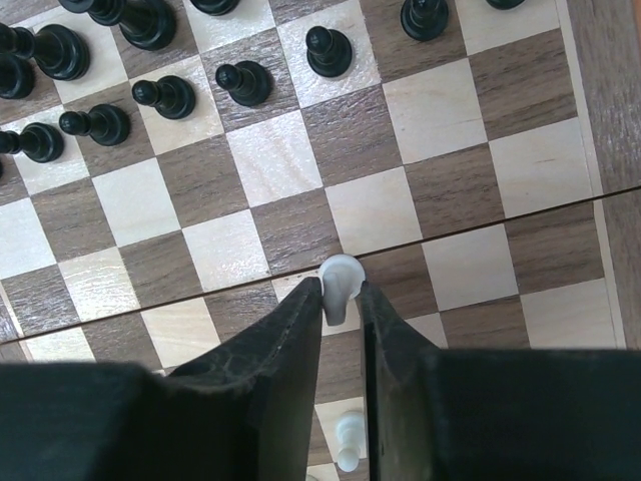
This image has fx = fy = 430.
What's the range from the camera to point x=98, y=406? 0.034 m or so.
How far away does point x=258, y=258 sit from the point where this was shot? Approximately 0.174 m.
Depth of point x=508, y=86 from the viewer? I'd estimate 0.142 m.
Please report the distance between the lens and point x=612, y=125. About 0.137 m.
